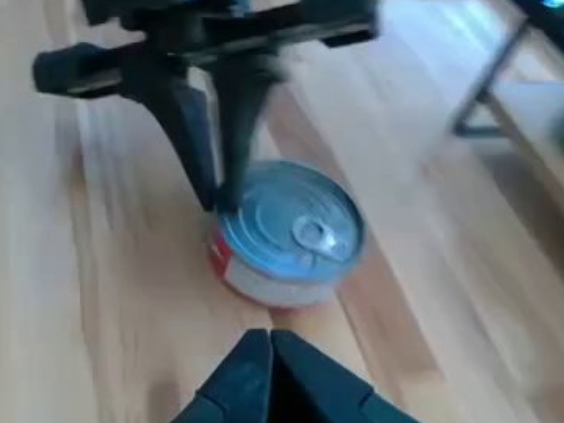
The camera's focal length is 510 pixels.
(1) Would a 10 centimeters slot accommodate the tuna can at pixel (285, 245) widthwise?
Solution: yes
